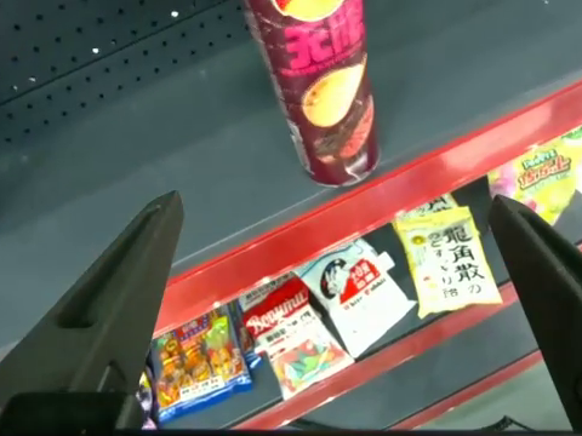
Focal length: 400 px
The camera is separated from the maroon can located at (326, 96) by 25 centimetres.
Looking through the camera, the spot at (86, 413) is about 6 centimetres away.
Seen from the camera, the spot at (560, 181) lies further off than the spot at (186, 151) by about 22 centimetres.
Looking at the spot at (326, 90) and the spot at (292, 325), the camera sits closer to the spot at (326, 90).
A straight line from the maroon can located at (326, 96) to the spot at (560, 181) would be 55 centimetres long.
The camera depth at the spot at (553, 253) is 10 centimetres.
From the spot at (326, 90) to the spot at (292, 325) it is 49 centimetres.
